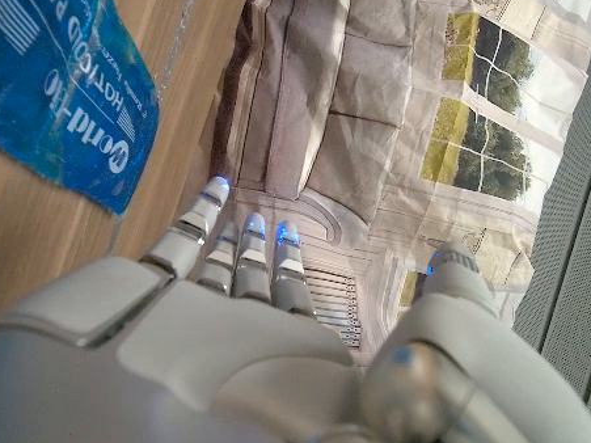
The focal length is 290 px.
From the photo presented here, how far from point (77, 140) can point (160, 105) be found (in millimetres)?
157

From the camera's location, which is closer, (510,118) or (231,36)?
(231,36)

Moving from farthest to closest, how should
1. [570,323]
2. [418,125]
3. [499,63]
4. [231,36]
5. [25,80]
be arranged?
1. [570,323]
2. [499,63]
3. [418,125]
4. [231,36]
5. [25,80]

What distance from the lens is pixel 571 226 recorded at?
1310 mm

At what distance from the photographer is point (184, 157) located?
497 millimetres

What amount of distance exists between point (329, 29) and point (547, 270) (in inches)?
53.44

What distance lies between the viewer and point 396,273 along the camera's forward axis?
668 mm

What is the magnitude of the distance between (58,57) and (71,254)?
151 millimetres

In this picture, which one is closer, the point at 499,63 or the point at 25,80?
the point at 25,80

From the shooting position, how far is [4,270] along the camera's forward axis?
0.571ft

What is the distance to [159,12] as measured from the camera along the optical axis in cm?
26.6

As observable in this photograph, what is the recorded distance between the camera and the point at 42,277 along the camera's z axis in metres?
0.212

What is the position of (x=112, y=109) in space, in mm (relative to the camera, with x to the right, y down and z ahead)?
(-141, -79, 221)

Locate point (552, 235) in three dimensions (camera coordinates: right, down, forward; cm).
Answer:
(110.4, 5.7, 131.1)

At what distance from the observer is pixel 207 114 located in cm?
56.9

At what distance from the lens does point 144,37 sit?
0.833 ft

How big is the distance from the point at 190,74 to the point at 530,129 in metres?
0.743

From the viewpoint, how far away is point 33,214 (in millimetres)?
184

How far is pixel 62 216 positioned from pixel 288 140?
17.04 inches

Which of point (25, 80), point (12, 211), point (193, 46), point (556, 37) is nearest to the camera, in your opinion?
point (25, 80)

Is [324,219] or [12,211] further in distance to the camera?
[324,219]

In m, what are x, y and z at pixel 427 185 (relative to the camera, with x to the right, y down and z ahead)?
(0.268, -0.067, 0.612)

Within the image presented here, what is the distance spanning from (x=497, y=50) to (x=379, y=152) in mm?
334
